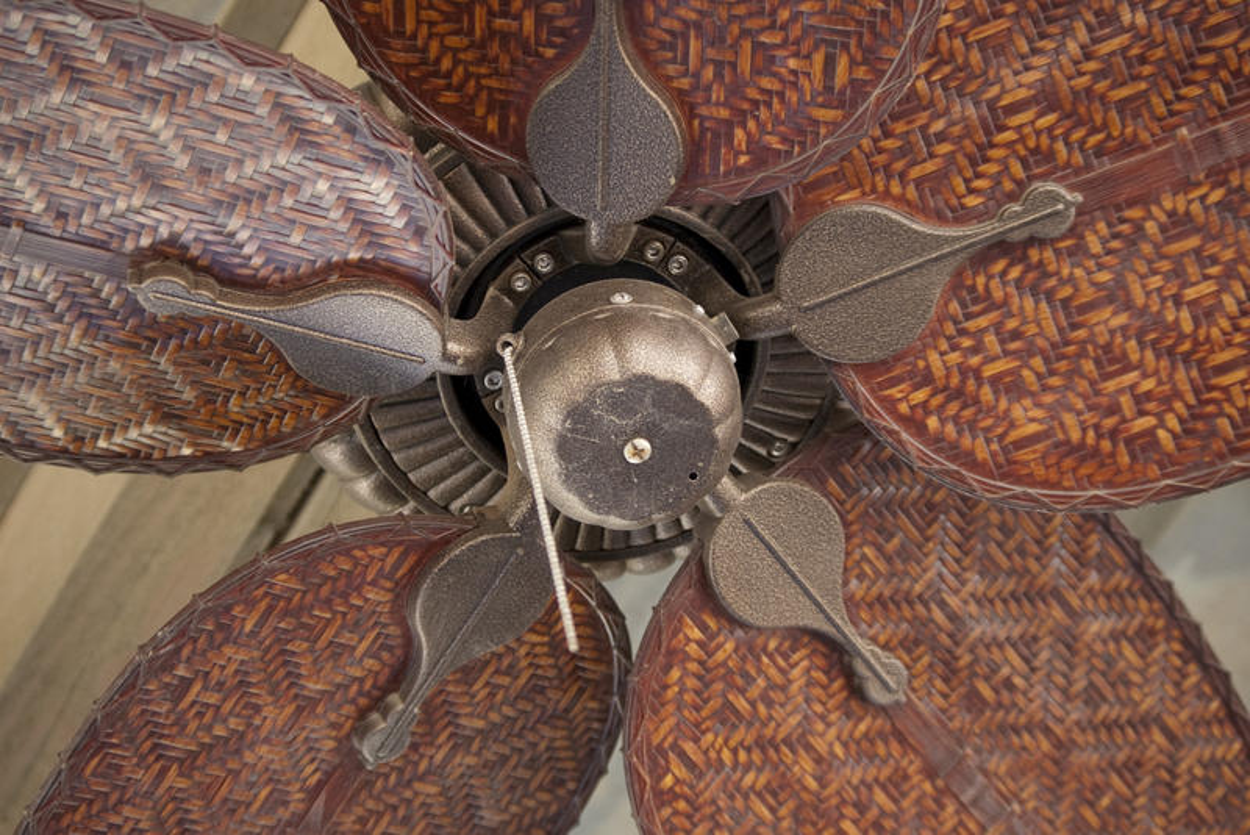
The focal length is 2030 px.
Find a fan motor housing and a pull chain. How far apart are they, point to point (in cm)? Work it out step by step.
Fan motor housing: at (627, 402), depth ≈ 102.3 cm
Pull chain: at (536, 490), depth ≈ 102.7 cm
Difference in the image plane ≈ 6.4 cm
Depth difference = 102.7 - 102.3 = 0.4 cm
Total distance = √(difference in the image plane² + depth difference²) = √(6.4² + 0.4²) = 6.4 cm
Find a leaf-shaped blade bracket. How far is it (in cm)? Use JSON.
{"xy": [882, 274], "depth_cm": 105.7}
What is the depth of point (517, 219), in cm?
123.9
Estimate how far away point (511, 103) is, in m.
1.032
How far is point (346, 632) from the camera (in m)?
1.098
